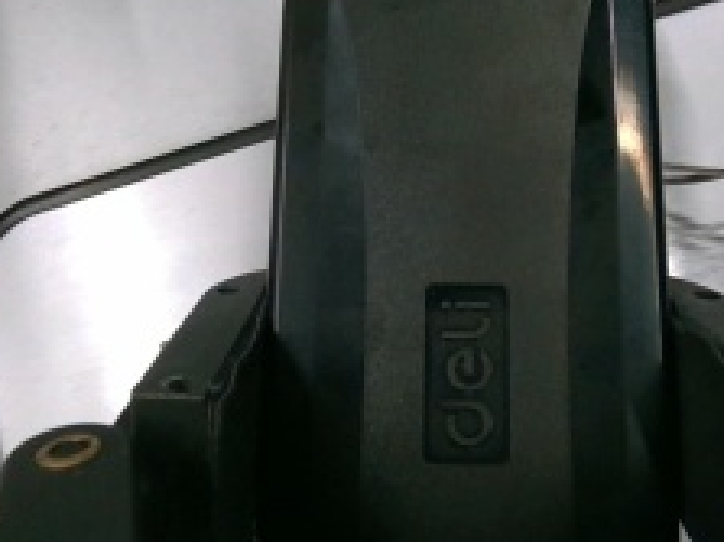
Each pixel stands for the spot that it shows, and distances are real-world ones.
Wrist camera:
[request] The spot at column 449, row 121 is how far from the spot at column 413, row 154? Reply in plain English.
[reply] Straight line: 6mm.
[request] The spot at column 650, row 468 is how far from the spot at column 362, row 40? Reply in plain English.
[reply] Straight line: 58mm.
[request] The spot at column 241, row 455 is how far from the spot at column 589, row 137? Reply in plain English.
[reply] Straight line: 51mm.
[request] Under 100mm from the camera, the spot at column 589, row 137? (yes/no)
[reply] yes
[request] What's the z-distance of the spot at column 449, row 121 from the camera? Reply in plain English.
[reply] I'd say 82mm.
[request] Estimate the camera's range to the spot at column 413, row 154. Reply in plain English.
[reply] 81mm.
